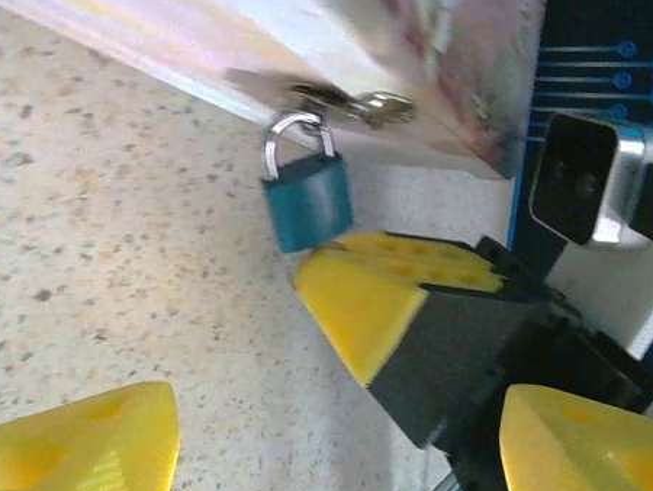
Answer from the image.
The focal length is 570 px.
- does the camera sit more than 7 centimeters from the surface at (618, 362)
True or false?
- true
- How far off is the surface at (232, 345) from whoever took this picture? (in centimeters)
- 22.7 centimeters, roughly.
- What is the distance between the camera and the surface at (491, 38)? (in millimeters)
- I'd say 180 millimeters.
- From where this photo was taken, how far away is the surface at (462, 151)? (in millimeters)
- Around 188 millimeters.
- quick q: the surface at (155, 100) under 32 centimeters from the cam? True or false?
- true
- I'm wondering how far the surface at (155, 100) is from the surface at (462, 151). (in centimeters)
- 10.1 centimeters
